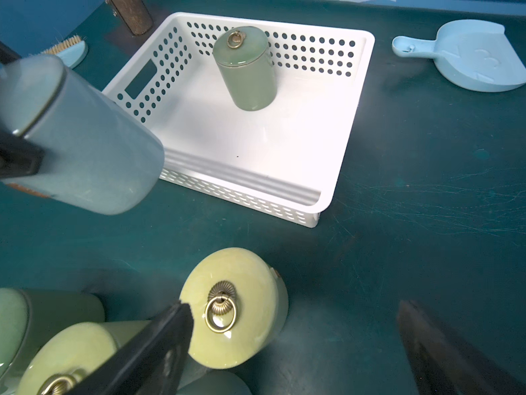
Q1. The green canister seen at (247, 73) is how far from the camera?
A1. 0.317 m

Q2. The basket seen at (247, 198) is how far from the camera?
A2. 0.264 m

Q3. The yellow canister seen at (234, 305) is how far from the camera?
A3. 0.171 m

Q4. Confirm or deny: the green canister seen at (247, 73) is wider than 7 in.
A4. No

